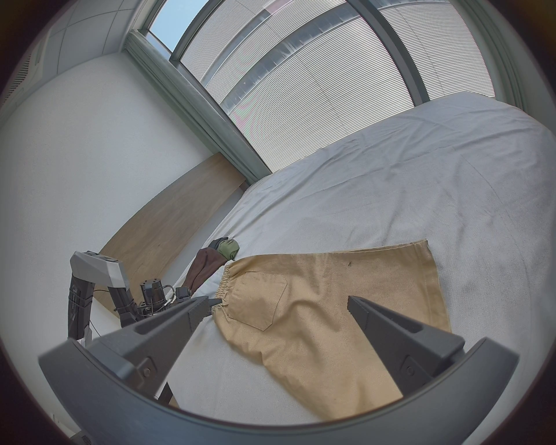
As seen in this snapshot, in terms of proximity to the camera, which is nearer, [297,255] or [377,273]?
[377,273]

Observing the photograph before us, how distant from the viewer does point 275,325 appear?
23.9 centimetres

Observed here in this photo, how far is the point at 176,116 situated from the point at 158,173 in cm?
71.3

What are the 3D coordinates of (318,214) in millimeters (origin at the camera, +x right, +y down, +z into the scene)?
(120, -24, 432)

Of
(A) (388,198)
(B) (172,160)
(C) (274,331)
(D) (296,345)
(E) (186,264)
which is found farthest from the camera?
(B) (172,160)

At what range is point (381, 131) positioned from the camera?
0.58 metres

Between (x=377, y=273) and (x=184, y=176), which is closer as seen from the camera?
(x=377, y=273)

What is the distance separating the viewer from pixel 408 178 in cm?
28.9

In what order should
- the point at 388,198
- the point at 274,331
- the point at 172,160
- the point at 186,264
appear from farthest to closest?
the point at 172,160
the point at 186,264
the point at 388,198
the point at 274,331

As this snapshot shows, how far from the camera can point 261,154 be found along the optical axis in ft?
4.44

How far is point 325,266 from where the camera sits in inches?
10.48

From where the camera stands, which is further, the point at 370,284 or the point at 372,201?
the point at 372,201

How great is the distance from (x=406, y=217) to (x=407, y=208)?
25 millimetres

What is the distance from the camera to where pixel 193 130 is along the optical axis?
1.21 meters

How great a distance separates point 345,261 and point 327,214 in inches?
7.03

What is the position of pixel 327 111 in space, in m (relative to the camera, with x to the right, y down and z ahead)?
(0.372, -0.817, 0.913)

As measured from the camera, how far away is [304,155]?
121.7cm

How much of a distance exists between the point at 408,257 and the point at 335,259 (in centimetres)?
12.4

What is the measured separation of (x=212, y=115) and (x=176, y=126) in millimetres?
397

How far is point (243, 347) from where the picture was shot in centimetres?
22.6

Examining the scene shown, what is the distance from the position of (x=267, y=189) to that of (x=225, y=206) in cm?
46.5

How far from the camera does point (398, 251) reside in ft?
0.63

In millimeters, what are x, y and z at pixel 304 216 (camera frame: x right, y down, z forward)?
(86, -21, 474)
